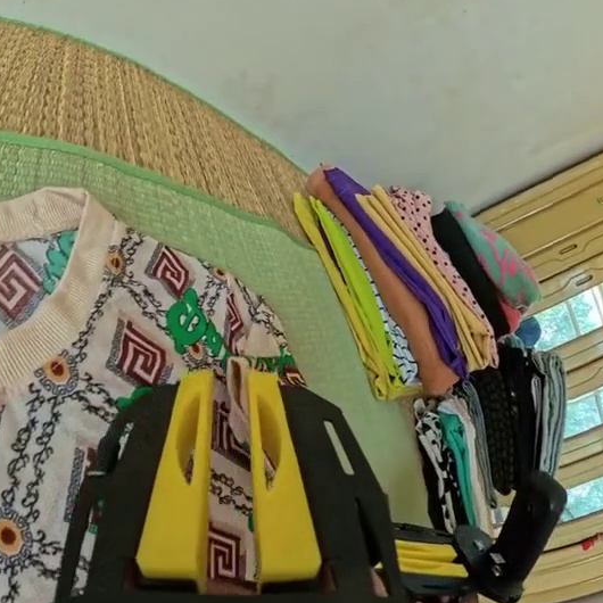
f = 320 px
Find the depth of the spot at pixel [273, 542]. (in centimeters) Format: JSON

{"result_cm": 5.6}

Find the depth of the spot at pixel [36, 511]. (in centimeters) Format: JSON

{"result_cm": 8.6}

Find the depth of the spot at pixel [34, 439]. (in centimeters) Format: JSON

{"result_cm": 10.4}

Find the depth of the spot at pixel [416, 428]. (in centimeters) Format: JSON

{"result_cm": 59.7}

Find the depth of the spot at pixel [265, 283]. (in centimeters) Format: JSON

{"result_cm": 35.5}

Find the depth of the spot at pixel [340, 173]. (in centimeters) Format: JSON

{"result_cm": 57.9}

